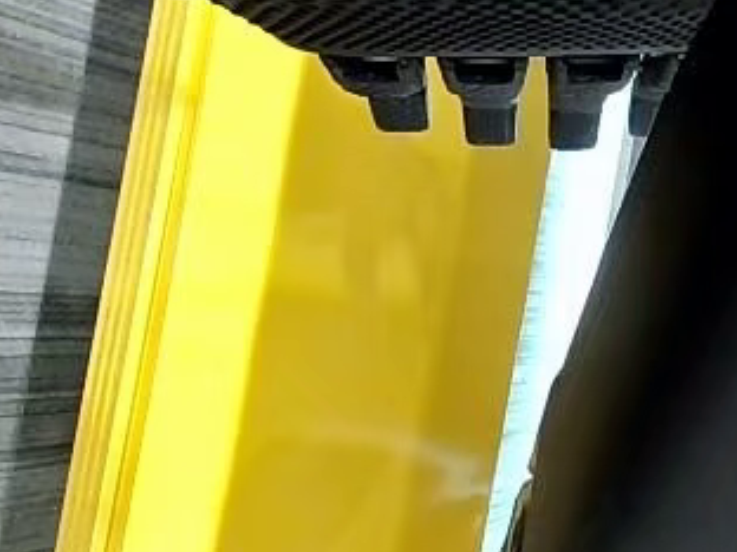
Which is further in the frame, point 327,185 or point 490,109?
point 327,185

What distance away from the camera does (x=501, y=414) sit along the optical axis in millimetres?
785

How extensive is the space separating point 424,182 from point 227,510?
29.3 cm

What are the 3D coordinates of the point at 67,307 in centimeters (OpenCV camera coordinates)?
(-23.1, 2.1, 65.1)

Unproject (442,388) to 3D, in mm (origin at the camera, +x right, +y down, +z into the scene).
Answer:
(73, 108, 709)

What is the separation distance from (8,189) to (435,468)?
0.431 metres

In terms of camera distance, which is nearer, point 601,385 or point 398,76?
point 601,385

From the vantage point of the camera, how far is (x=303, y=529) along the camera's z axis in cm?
63.1

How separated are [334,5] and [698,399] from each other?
0.063 m

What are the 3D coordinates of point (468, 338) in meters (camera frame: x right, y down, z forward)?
(0.100, 0.063, 0.721)

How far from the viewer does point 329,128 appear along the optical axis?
562 mm

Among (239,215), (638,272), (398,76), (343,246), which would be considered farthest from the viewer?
(343,246)

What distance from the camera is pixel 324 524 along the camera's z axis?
644 millimetres

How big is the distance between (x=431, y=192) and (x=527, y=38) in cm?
53.6

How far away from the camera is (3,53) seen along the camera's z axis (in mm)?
588

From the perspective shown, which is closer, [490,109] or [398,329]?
[490,109]

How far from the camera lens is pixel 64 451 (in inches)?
26.62

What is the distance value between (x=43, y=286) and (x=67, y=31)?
19.9 centimetres

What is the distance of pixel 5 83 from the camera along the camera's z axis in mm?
593

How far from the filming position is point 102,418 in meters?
0.523

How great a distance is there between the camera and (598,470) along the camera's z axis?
0.253ft

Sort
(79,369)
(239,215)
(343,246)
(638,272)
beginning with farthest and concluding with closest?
(79,369) → (343,246) → (239,215) → (638,272)

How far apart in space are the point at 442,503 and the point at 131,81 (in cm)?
48.3
